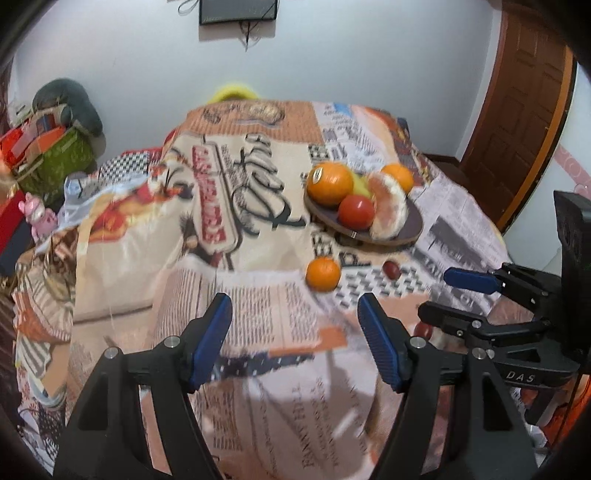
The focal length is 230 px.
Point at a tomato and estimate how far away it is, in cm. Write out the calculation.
Position in the image: (355, 209)
Endpoints: (339, 207), (374, 217)
Apparent size = sqrt((374 - 339)^2 + (217 - 207)^2) = 36 px
Actual size ≈ 4.7 cm
Depth = focal length * actual size / apparent size = 230 * 4.7 / 36 = 30.0 cm
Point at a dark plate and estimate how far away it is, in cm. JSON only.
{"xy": [411, 230], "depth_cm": 30.6}
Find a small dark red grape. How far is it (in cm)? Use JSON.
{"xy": [390, 267], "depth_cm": 25.6}
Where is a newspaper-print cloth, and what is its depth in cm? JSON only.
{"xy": [294, 400], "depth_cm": 15.7}
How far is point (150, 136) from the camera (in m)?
1.093
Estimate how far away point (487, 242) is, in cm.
32.8
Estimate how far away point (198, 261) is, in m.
0.232
